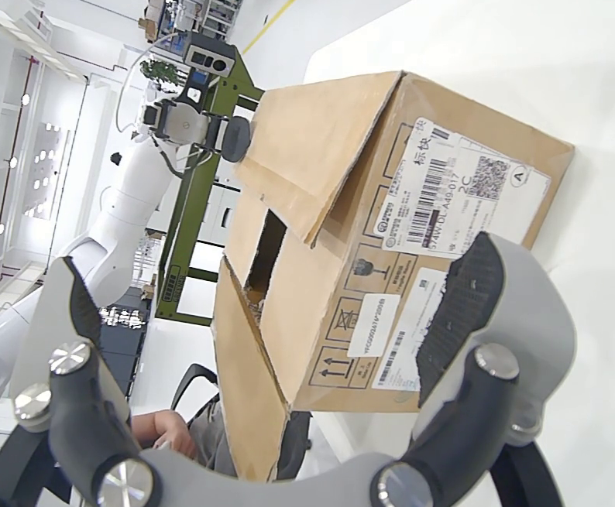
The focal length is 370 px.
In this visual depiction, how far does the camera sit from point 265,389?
0.31 metres

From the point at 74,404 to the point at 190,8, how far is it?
6483 mm

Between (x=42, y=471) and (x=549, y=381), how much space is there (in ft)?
0.35

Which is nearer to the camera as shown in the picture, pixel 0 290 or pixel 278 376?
pixel 278 376

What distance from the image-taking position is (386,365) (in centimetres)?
28.6

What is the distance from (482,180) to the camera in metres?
0.25

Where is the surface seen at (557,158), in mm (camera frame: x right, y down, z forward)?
(182, -69, 272)

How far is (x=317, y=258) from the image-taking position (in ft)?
0.88

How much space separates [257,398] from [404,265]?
0.17 m

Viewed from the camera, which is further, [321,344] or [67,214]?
[67,214]

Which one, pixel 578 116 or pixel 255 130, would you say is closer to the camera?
pixel 578 116

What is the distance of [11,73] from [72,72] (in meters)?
0.99

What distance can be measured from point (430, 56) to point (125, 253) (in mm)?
553

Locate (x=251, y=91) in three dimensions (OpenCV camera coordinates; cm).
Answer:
(-14.2, -39.2, 86.7)

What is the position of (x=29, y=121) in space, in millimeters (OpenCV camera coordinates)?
(-4760, -2244, 5694)

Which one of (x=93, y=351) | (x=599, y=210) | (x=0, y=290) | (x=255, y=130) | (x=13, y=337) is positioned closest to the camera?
(x=93, y=351)

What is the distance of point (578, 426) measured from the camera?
0.806 feet

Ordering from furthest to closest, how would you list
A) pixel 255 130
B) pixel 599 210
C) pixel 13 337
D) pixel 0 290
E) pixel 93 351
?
pixel 0 290, pixel 13 337, pixel 255 130, pixel 599 210, pixel 93 351

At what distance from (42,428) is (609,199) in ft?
1.05

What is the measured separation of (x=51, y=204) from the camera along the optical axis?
6.01m

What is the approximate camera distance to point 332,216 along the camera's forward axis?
25.5 cm

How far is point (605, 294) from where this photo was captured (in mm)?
244

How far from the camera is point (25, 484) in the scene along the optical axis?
64 millimetres
